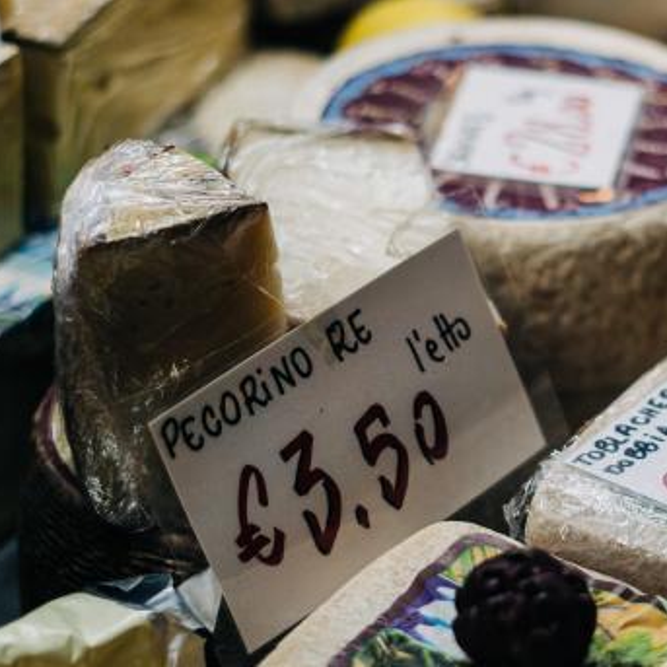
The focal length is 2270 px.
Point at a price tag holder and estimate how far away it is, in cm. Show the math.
Position in the image: (349, 436)
Edges: (209, 557), (489, 315)
Apparent size = √((489 - 209)² + (557 - 315)²) = 370 px
True size ≈ 10.5 cm
Depth = focal length × true size / apparent size = 2270 × 10.5 / 370 = 64.4 cm
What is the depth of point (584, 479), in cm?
63.6
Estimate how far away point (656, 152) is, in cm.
80.9
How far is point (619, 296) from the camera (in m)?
0.759
